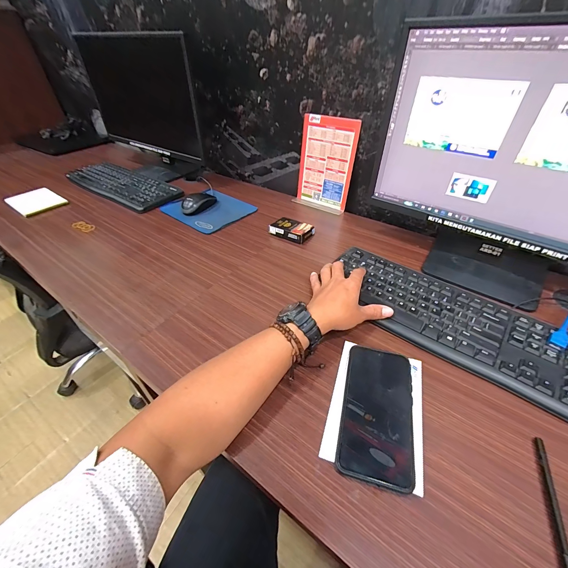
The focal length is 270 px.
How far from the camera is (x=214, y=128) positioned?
89.8 cm

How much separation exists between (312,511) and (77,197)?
1089 millimetres

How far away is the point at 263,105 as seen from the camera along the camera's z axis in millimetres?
754

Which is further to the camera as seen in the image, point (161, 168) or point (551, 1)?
point (161, 168)

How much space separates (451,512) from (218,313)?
380mm

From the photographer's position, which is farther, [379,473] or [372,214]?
[372,214]

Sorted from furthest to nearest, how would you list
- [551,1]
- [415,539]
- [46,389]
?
[46,389] > [551,1] > [415,539]

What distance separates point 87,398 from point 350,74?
1480mm

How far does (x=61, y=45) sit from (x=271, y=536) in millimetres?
1847

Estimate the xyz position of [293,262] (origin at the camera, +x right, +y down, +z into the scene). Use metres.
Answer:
(0.021, -0.045, 0.575)

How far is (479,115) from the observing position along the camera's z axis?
0.420 metres

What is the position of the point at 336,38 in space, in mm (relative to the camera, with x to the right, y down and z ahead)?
(109, -508, 569)

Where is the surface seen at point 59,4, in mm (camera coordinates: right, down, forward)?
(-878, -1091, 1073)

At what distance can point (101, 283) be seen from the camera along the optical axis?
1.762 ft

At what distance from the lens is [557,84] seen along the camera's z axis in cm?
35.7

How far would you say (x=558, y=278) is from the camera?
0.512 m

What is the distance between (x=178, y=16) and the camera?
771 millimetres

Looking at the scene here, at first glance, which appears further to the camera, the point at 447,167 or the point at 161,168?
the point at 161,168

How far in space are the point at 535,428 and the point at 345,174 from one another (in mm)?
596

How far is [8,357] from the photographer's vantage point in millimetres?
1331

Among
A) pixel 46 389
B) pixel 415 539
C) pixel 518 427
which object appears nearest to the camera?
pixel 415 539

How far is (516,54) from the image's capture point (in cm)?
36.7

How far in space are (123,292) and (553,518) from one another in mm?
639
